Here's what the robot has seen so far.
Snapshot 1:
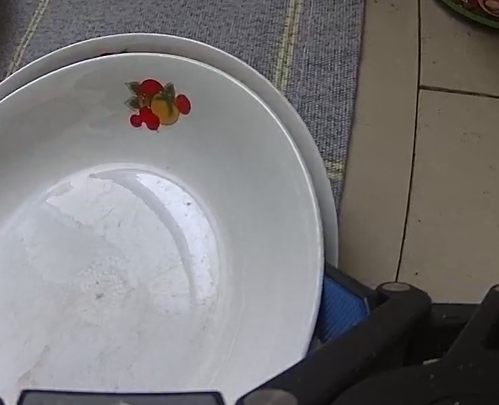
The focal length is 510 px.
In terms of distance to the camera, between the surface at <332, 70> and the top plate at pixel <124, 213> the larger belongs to the surface at <332, 70>.
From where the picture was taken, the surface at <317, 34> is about 220 mm away.
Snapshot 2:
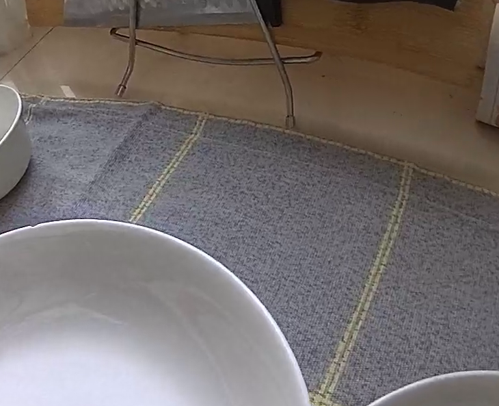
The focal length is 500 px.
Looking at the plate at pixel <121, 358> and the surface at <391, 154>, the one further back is the surface at <391, 154>.
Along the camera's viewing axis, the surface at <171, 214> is 305 mm out.
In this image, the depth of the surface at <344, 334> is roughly 243 mm.
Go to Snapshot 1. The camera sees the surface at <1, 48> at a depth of 253 mm.
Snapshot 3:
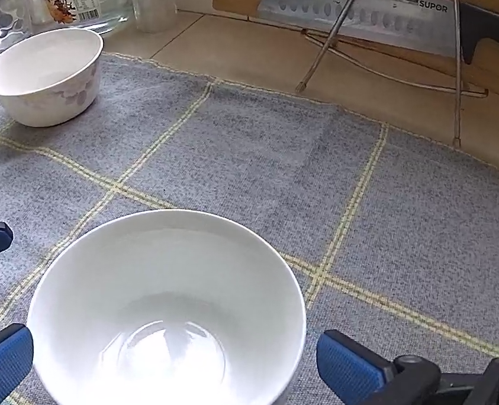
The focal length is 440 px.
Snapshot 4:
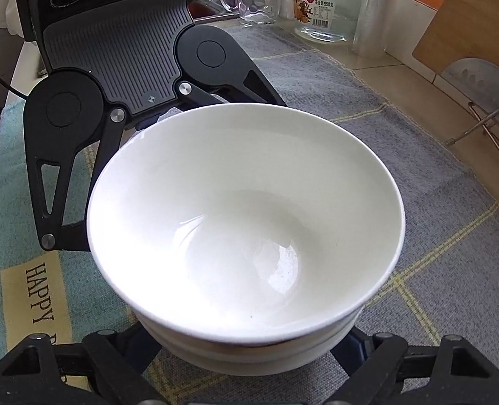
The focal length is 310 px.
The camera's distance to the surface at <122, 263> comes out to 90 mm.
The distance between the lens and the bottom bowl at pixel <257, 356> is 76 mm.
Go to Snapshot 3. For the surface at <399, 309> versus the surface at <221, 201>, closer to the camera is the surface at <399, 309>.
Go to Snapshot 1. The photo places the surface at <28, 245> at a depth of 162 mm.
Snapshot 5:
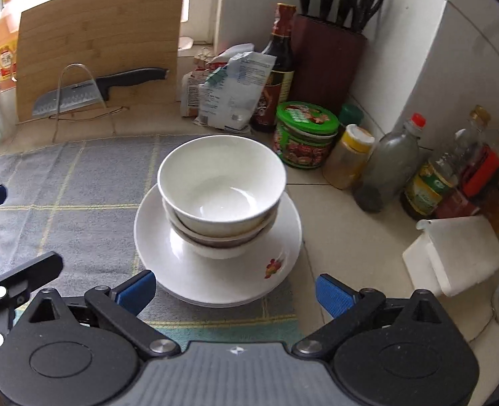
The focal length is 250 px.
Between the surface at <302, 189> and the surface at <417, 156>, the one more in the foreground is the surface at <417, 156>.
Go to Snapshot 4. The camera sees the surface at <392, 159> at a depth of 256 mm.
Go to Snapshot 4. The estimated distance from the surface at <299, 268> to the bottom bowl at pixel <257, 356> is 52 mm.
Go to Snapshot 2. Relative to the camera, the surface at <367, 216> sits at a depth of 287 mm.
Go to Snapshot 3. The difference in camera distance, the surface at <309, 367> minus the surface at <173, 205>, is -71 mm.
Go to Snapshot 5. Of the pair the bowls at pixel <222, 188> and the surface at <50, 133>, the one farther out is the surface at <50, 133>.
